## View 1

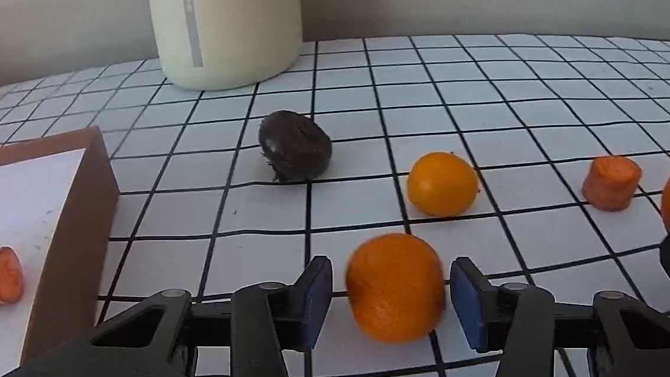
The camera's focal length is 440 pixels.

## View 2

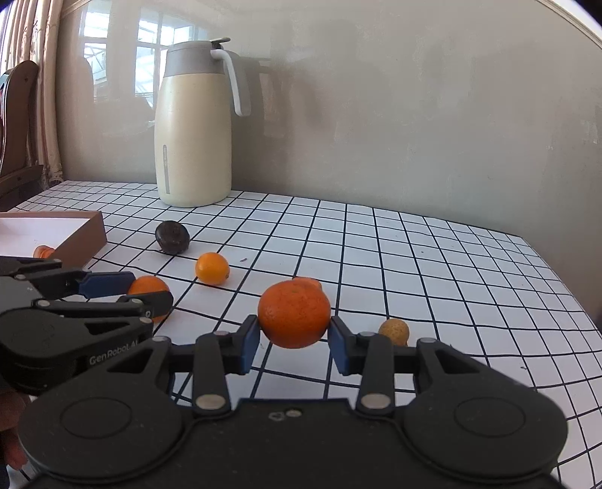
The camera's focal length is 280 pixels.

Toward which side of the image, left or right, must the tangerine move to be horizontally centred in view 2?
Right
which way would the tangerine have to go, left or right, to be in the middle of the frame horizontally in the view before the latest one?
Left
